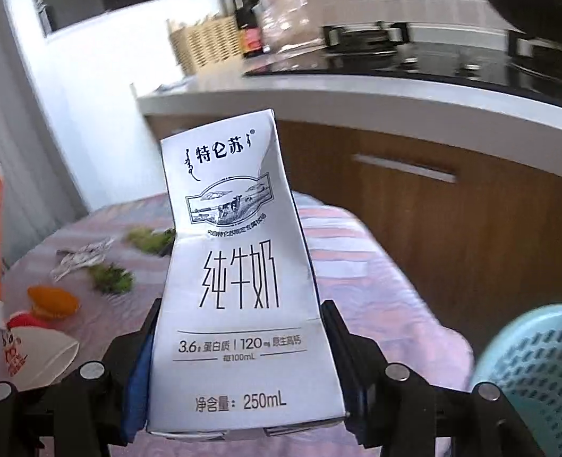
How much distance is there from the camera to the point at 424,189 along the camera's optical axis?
0.40m

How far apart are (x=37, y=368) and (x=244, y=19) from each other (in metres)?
0.98

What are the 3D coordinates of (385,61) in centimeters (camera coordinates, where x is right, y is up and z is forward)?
(17.8, 27.0, 47.2)

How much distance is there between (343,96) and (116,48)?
2.094ft

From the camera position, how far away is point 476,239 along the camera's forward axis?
38.2cm

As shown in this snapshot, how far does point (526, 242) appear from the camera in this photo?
32.8cm

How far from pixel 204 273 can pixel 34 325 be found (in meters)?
0.27

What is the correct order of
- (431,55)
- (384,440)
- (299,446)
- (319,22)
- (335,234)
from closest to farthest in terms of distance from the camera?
(384,440) → (299,446) → (335,234) → (431,55) → (319,22)

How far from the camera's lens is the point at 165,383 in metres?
0.08

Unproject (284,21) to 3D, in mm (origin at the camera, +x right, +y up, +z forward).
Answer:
(28, 640, 874)

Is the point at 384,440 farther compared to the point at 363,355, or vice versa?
the point at 363,355

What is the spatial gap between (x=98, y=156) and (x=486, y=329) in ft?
3.01

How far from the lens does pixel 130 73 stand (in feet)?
2.39

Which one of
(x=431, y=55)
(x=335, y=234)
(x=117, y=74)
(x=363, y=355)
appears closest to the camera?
(x=363, y=355)

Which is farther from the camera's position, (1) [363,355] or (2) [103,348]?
(2) [103,348]

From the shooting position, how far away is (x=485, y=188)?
13.26 inches

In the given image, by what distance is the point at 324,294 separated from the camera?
278 millimetres

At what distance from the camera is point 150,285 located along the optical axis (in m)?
0.32

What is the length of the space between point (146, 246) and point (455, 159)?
379mm

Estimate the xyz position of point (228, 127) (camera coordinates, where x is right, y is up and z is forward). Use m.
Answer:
(-0.021, 0.042, 0.130)

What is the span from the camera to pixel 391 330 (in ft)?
0.80

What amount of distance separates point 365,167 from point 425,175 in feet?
0.31

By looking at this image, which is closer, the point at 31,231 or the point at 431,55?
the point at 431,55
